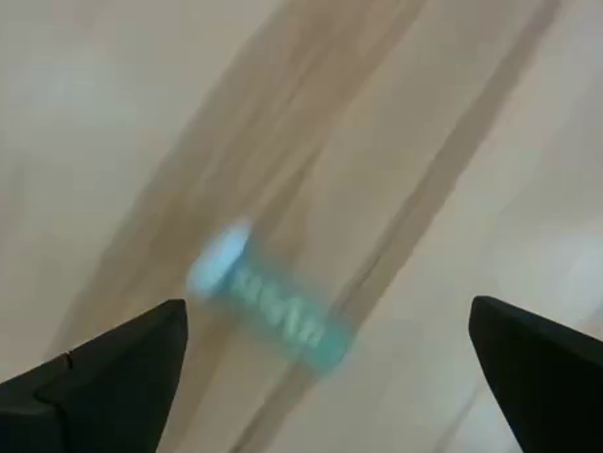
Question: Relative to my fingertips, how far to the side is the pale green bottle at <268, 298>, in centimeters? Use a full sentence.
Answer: The lateral offset of the pale green bottle at <268, 298> from the gripper fingertips is 1.9 centimetres to the left.

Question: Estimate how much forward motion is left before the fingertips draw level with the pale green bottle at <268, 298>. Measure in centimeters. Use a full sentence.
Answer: In the gripper's forward direction, the gap from the tips to the pale green bottle at <268, 298> measures 5.8 centimetres.

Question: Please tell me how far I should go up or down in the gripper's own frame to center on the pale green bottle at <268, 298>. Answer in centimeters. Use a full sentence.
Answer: The up/down move of the end effector in its own frame that lines it up with the pale green bottle at <268, 298> is 2.4 centimetres down.

